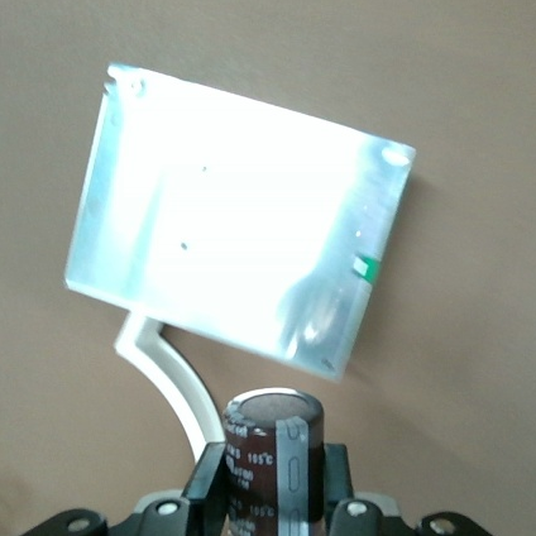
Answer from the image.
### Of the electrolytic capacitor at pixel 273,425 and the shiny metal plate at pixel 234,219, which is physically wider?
The shiny metal plate.

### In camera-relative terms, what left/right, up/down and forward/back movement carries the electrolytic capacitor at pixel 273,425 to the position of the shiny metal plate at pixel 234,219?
0.020 metres to the left, 0.068 metres up, 0.066 metres forward.

